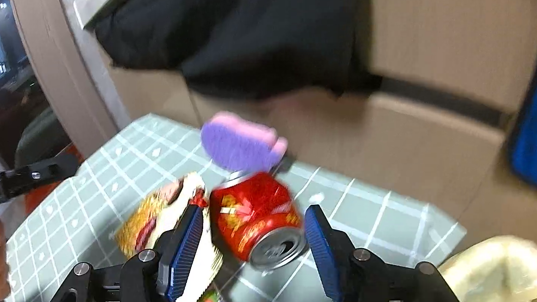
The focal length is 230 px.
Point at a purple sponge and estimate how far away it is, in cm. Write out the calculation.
Position in the image: (236, 143)
Endpoints: (200, 130), (280, 160)
Apparent size = √((280 − 200)² + (160 − 130)²) = 85 px
Physical size ≈ 10.8 cm
Distance = focal length × physical size / apparent size = 230 × 10.8 / 85 = 29.2 cm
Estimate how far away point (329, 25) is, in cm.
13.8
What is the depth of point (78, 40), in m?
0.539
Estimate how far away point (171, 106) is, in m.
0.470
